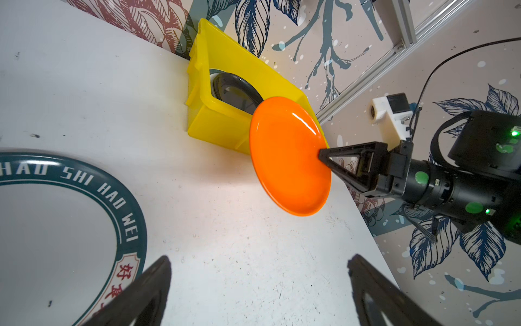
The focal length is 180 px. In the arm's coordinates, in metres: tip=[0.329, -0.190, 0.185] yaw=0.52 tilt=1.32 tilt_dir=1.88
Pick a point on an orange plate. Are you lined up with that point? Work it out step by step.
Orange plate: pixel (286, 139)
Going straight down, the gripper lands at: (155, 306)
Error right in the image ≈ 0.066 m
Error up in the image ≈ 0.162 m
Image right, in the arm's axes = (cos(yaw), sin(yaw)) = (cos(0.52), sin(0.52)) = (0.868, 0.497)
Image up, in the arm's axes = (-sin(yaw), cos(yaw)) = (-0.497, 0.868)
Move = error right · image right + error up · image up = 0.066 · (0.868, 0.497) + 0.162 · (-0.497, 0.868) = (-0.023, 0.173) m
Target = tip + move = (0.329, -0.190) + (-0.023, 0.173) = (0.306, -0.017) m
Length of the move = √((-0.023)² + 0.173²) = 0.175 m
Lined up (within 0.02 m)? 0.175 ≥ 0.02, so no
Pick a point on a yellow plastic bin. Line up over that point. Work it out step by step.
Yellow plastic bin: pixel (218, 122)
Going straight down, the gripper lands at: (155, 306)
Error right in the image ≈ -0.005 m, ignoring height (the point only appears right of the landing spot because of the viewpoint)
Error up in the image ≈ 0.226 m
Image right, in the arm's axes = (cos(yaw), sin(yaw)) = (cos(0.52), sin(0.52)) = (0.868, 0.497)
Image up, in the arm's axes = (-sin(yaw), cos(yaw)) = (-0.497, 0.868)
Move = error right · image right + error up · image up = -0.005 · (0.868, 0.497) + 0.226 · (-0.497, 0.868) = (-0.117, 0.194) m
Target = tip + move = (0.329, -0.190) + (-0.117, 0.194) = (0.212, 0.004) m
Length of the move = √((-0.117)² + 0.194²) = 0.227 m
Lined up to begin with (within 0.02 m)? 0.227 ≥ 0.02, so no
